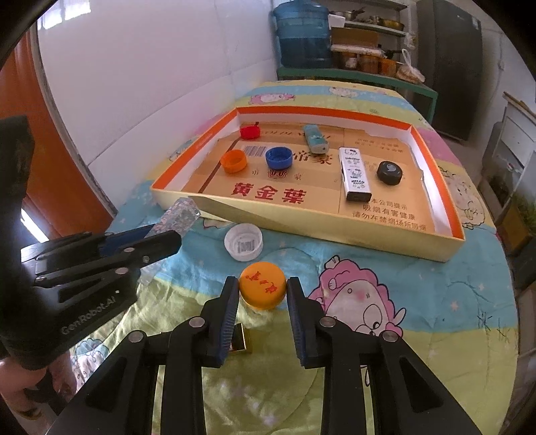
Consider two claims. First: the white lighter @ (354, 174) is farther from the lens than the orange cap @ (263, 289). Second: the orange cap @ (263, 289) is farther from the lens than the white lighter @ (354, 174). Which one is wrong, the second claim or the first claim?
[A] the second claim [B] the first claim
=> A
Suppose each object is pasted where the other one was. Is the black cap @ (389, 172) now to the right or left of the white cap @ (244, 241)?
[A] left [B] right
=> A
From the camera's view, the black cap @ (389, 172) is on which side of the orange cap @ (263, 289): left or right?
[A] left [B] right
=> B
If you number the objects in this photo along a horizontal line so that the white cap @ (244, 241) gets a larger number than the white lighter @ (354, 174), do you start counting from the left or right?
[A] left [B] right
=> B
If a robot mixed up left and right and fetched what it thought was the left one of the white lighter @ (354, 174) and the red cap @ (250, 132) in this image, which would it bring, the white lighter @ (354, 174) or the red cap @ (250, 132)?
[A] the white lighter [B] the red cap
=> A
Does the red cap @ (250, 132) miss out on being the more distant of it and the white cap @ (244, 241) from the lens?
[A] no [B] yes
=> A
